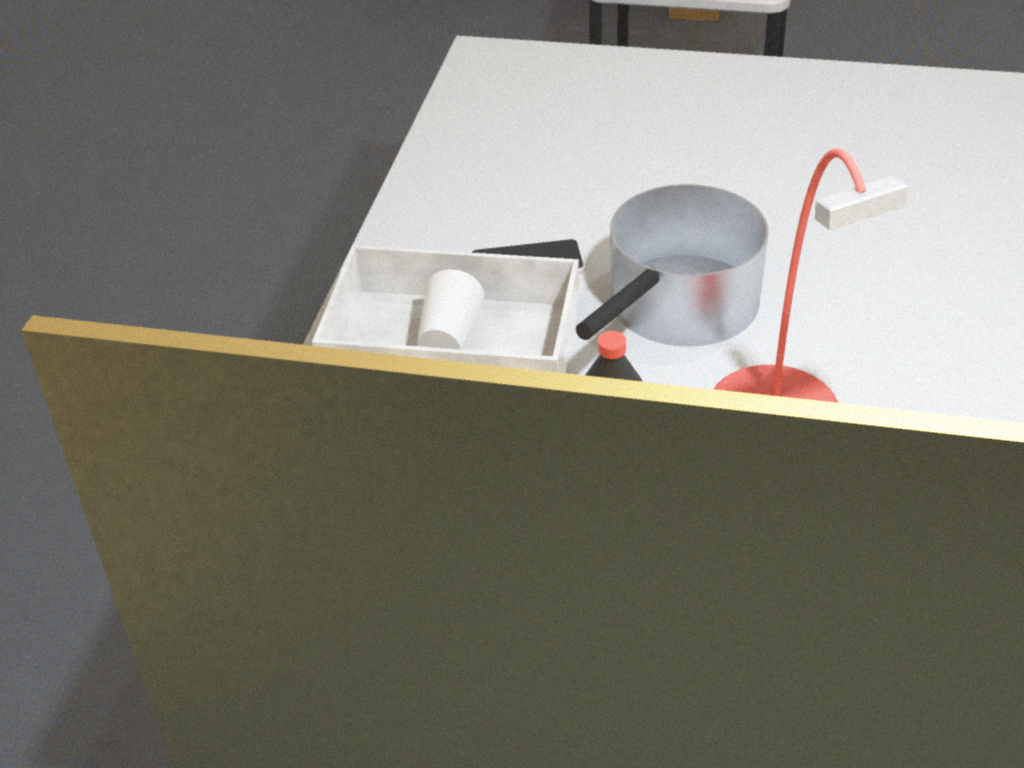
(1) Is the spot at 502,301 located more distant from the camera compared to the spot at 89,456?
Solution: Yes.
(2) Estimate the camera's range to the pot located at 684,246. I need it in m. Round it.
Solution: 1.9 metres.
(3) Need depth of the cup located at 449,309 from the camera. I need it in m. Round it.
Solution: 1.8 metres.
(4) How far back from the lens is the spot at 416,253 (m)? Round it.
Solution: 1.9 metres.
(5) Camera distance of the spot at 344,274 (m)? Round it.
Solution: 1.8 metres.
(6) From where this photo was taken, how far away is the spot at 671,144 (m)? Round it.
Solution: 2.2 metres.
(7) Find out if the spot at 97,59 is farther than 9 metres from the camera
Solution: No.
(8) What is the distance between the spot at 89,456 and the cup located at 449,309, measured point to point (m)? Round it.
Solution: 0.6 metres.
